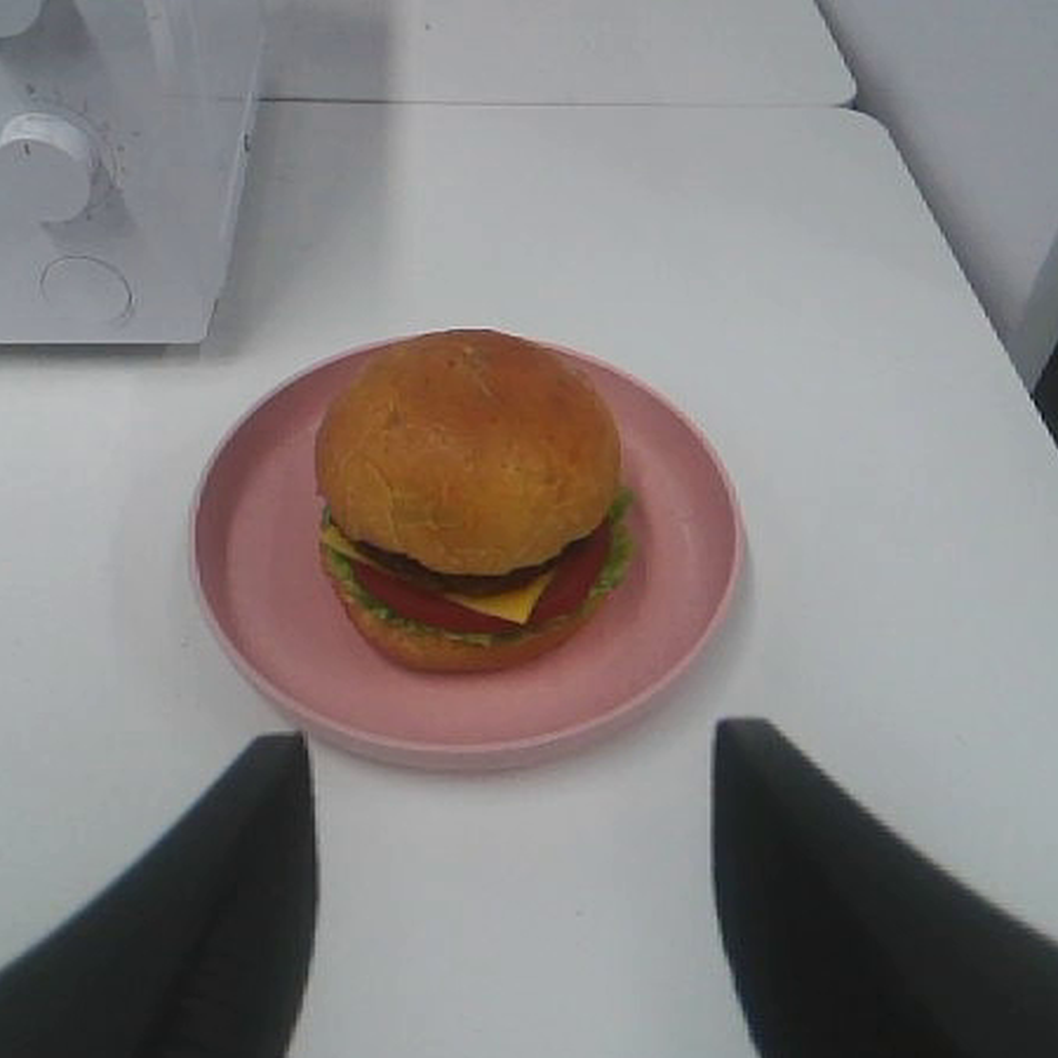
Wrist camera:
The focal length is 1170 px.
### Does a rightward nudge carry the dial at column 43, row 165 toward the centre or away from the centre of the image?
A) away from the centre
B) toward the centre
B

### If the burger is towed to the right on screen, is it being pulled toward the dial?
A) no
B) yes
A

